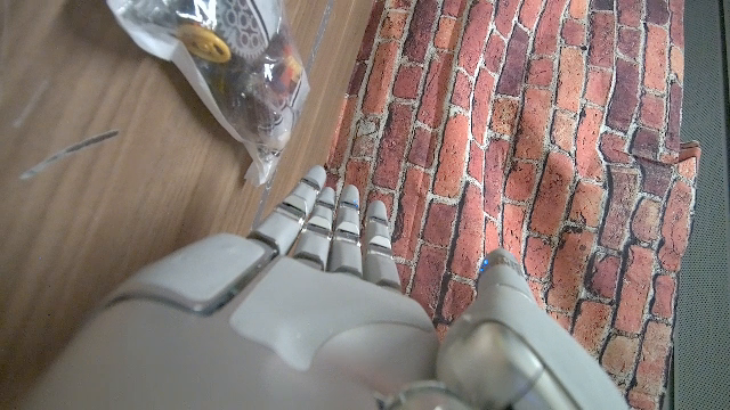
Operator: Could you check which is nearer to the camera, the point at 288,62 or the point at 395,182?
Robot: The point at 288,62
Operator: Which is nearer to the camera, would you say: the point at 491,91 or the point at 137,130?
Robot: The point at 137,130
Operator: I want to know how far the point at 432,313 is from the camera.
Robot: 21.3 in
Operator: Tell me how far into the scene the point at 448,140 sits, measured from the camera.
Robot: 22.0 in
